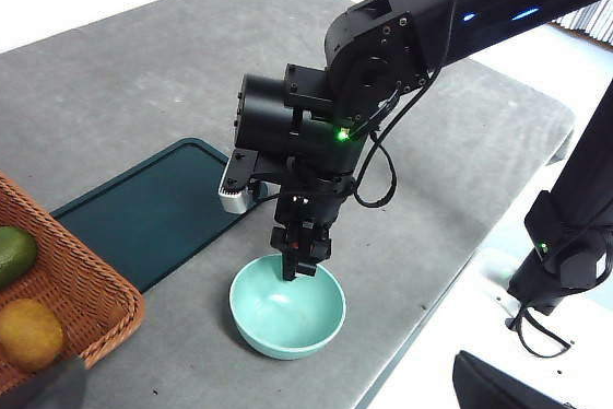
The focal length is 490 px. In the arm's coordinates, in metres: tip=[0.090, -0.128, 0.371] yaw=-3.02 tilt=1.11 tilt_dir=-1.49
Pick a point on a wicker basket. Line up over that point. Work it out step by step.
Wicker basket: at (101, 302)
Going straight down, the gripper lands: below the picture
Error right in the picture ≈ -0.152 m
Error up in the picture ≈ 0.242 m
Picture right, in the arm's axes = (cos(yaw), sin(yaw)) = (cos(-3.02), sin(-3.02)) = (-0.993, -0.121)
Picture up, in the arm's axes = (-sin(yaw), cos(yaw)) = (0.121, -0.993)
Move = error right × picture right + error up × picture up = -0.152 × (-0.993, -0.121) + 0.242 × (0.121, -0.993) = (0.180, -0.222) m
New position = tip + move = (0.090, -0.128) + (0.180, -0.222) = (0.270, -0.350) m
Distance to move = √(0.180² + (-0.222)²) = 0.286 m
Already lined up (within 0.02 m)? 0.286 ≥ 0.02, so no
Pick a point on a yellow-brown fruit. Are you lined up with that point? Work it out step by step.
Yellow-brown fruit: at (28, 332)
Going straight down, the gripper lands: below the picture
Error right in the picture ≈ -0.199 m
Error up in the picture ≈ 0.190 m
Picture right, in the arm's axes = (cos(yaw), sin(yaw)) = (cos(-3.02), sin(-3.02)) = (-0.993, -0.121)
Picture up, in the arm's axes = (-sin(yaw), cos(yaw)) = (0.121, -0.993)
Move = error right × picture right + error up × picture up = -0.199 × (-0.993, -0.121) + 0.190 × (0.121, -0.993) = (0.221, -0.165) m
New position = tip + move = (0.090, -0.128) + (0.221, -0.165) = (0.311, -0.293) m
Distance to move = √(0.221² + (-0.165)²) = 0.276 m
Lined up (within 0.02 m)? 0.276 ≥ 0.02, so no
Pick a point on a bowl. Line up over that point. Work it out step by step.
Bowl: at (287, 308)
Going straight down, the gripper lands: below the picture
Error right in the picture ≈ 0.043 m
Error up in the picture ≈ 0.269 m
Picture right, in the arm's axes = (cos(yaw), sin(yaw)) = (cos(-3.02), sin(-3.02)) = (-0.993, -0.121)
Picture up, in the arm's axes = (-sin(yaw), cos(yaw)) = (0.121, -0.993)
Move = error right × picture right + error up × picture up = 0.043 × (-0.993, -0.121) + 0.269 × (0.121, -0.993) = (-0.010, -0.272) m
New position = tip + move = (0.090, -0.128) + (-0.010, -0.272) = (0.080, -0.400) m
Distance to move = √((-0.010)² + (-0.272)²) = 0.272 m
Already lined up (within 0.02 m)? 0.272 ≥ 0.02, so no
